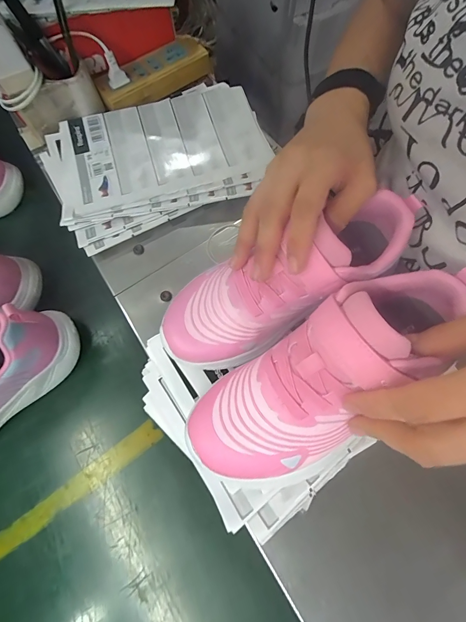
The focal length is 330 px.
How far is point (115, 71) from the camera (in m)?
0.403
